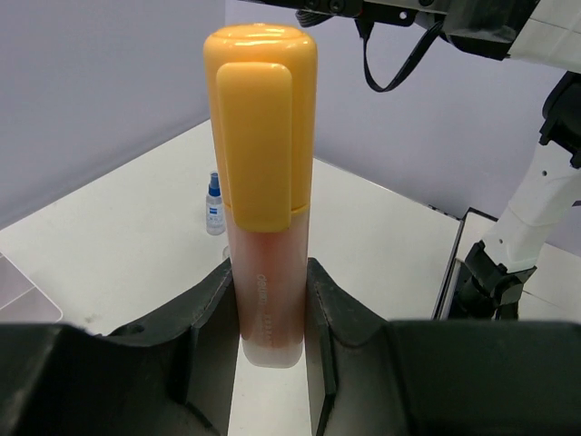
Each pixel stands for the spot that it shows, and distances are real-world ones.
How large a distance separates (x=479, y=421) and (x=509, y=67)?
80.5 cm

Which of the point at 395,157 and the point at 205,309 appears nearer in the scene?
the point at 205,309

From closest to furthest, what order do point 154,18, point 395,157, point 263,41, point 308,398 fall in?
point 263,41
point 308,398
point 154,18
point 395,157

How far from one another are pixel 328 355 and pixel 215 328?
40 millimetres

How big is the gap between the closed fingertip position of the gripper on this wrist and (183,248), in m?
0.518

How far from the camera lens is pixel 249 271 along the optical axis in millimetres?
103

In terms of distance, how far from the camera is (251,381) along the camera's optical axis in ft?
1.581

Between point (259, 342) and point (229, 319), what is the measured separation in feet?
0.060

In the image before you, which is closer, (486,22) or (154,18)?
(486,22)

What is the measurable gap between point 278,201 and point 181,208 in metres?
0.658

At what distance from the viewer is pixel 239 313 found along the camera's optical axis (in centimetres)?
12.1

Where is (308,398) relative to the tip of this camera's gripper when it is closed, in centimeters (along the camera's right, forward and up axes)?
(3.4, 32.8, -21.9)

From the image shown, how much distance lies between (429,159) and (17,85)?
81.0 cm

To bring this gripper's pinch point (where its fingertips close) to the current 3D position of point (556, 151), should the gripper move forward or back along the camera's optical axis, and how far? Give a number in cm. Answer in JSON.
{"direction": "forward", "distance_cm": 24.8}

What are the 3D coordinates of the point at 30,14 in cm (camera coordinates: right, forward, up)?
(-38.3, 52.4, 31.1)

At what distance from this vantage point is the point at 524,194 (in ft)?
1.474

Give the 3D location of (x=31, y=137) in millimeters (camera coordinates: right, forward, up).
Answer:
(-446, 611, 150)

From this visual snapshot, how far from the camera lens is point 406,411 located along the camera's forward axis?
0.033 metres

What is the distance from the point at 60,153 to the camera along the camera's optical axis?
26.57 inches

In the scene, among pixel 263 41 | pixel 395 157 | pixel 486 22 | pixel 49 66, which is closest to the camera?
pixel 263 41

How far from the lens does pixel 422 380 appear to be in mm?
31

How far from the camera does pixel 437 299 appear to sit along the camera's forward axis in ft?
2.083

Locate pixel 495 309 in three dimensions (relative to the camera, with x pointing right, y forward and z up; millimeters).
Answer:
(341, 576, -140)

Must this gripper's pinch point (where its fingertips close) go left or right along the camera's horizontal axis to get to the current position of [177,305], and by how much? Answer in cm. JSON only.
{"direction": "left", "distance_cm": 2.3}

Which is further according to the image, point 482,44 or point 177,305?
point 482,44

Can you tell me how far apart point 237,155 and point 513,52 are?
25.4 cm

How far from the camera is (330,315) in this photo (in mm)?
85
